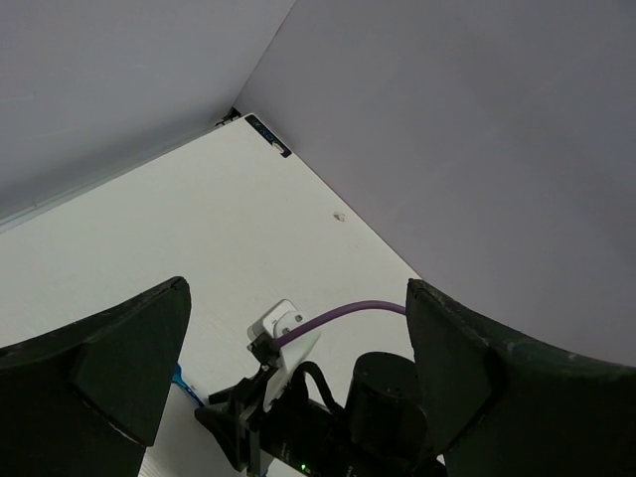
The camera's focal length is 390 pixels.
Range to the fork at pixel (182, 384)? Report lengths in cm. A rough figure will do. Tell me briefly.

Measured from the camera, the fork at pixel (182, 384) is 41 centimeters away.

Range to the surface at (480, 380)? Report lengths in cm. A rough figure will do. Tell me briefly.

Measured from the camera, the surface at (480, 380) is 8 centimeters away.

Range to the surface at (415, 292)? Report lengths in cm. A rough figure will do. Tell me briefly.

Measured from the camera, the surface at (415, 292) is 13 centimeters away.

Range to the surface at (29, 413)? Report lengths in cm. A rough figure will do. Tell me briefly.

Measured from the camera, the surface at (29, 413) is 7 centimeters away.

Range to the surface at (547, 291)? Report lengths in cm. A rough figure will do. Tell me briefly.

Measured from the camera, the surface at (547, 291) is 73 centimeters away.

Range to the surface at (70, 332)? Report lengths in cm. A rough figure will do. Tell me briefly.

Measured from the camera, the surface at (70, 332) is 9 centimeters away.

